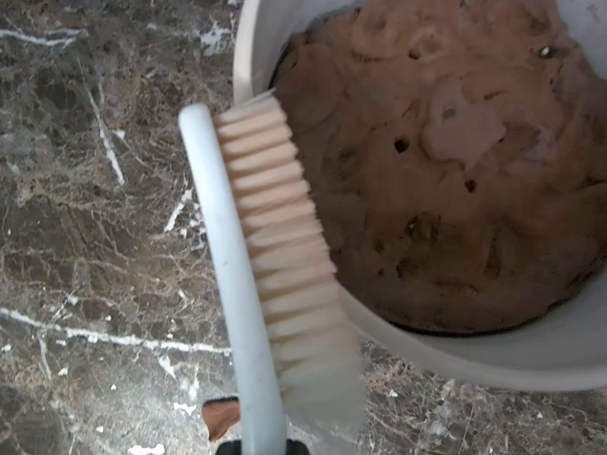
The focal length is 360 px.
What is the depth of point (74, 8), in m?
0.322
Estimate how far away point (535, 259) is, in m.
0.169
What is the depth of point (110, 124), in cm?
31.2
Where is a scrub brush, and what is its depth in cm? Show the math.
Position in the image: (296, 354)
Edges: (222, 306), (338, 285)
Apparent span = sqrt((338 - 222)^2 + (306 - 285)^2) = 118 px
Physical span: about 2.9 cm
Distance = focal length * physical span / apparent span = 360 * 2.9 / 118 = 8.8 cm
